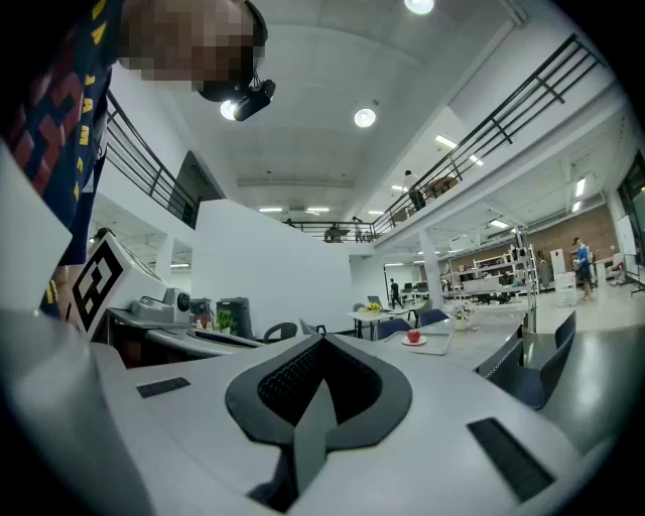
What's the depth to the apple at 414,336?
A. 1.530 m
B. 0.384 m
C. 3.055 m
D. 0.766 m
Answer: D
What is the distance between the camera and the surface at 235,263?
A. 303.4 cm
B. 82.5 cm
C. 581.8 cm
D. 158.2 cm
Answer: A
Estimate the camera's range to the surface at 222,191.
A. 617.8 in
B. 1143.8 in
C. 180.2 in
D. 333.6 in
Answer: C
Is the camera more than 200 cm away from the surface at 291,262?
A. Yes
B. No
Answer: A
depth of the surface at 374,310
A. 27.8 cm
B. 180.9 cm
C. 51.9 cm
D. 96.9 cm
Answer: B
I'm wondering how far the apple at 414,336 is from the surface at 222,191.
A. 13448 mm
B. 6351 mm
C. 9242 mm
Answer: B
